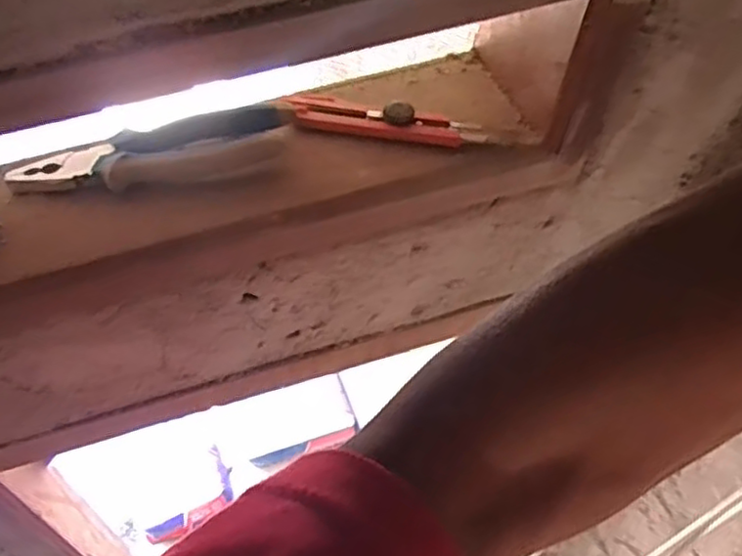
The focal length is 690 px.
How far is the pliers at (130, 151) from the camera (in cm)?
48.4
